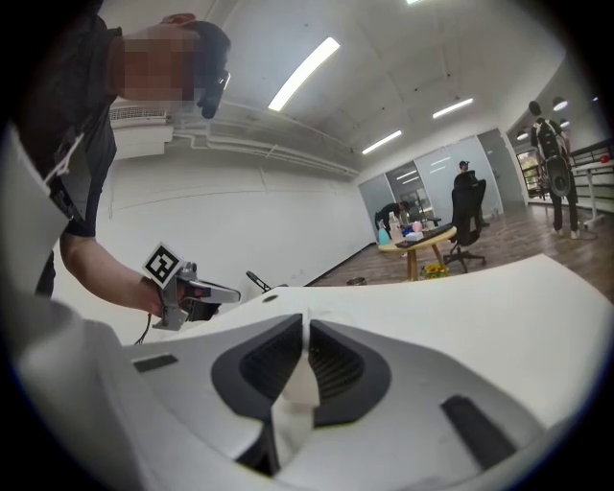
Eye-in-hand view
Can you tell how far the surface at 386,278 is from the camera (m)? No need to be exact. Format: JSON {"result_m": 2.0}
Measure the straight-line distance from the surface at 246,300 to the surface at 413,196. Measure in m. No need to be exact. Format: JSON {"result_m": 5.4}
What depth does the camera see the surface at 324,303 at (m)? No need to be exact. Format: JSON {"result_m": 0.4}
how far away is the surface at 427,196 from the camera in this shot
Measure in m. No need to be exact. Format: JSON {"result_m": 3.6}
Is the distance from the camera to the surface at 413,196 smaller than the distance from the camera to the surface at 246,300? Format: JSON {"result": false}
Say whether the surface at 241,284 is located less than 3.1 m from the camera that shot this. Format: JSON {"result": true}
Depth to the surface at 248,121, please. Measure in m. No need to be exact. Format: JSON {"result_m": 2.0}
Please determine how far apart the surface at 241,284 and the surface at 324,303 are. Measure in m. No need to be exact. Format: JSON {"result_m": 2.1}
